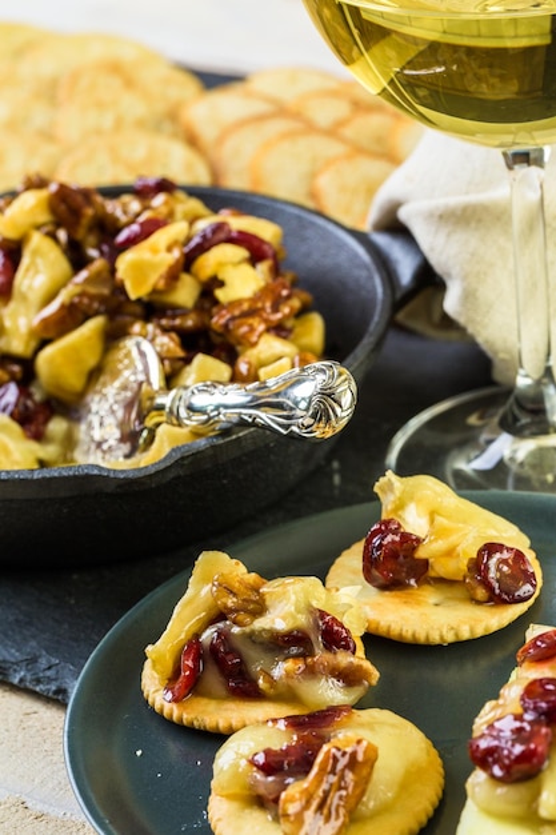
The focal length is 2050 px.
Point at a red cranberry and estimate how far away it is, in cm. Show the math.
Pixel: (512, 747)
Edge pixels: (471, 759), (551, 736)
Apparent size = sqrt((551 - 471)^2 + (759 - 736)^2) = 83 px
Actual size: about 1.6 cm
Distance from the camera = focal length * actual size / apparent size = 2050 * 1.6 / 83 = 39.5 cm
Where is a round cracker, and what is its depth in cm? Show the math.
Pixel: (424, 606)
Edge pixels: (326, 584), (515, 619)
Apparent size = sqrt((515 - 326)^2 + (619 - 584)^2) = 192 px
Actual size: about 4.3 cm
Distance from the camera = focal length * actual size / apparent size = 2050 * 4.3 / 192 = 45.9 cm
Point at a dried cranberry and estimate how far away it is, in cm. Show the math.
Pixel: (231, 238)
Edge pixels: (190, 240), (275, 250)
Apparent size = sqrt((275 - 190)^2 + (250 - 240)^2) = 86 px
Actual size: about 2.4 cm
Distance from the camera = focal length * actual size / apparent size = 2050 * 2.4 / 86 = 57.2 cm
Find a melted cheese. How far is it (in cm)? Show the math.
Pixel: (444, 522)
Edge pixels: (375, 486), (527, 552)
Apparent size = sqrt((527 - 375)^2 + (552 - 486)^2) = 166 px
Actual size: about 3.9 cm
Distance from the camera = focal length * actual size / apparent size = 2050 * 3.9 / 166 = 48.2 cm
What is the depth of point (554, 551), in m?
0.486
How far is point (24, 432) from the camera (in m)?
0.556
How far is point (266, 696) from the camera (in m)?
0.439
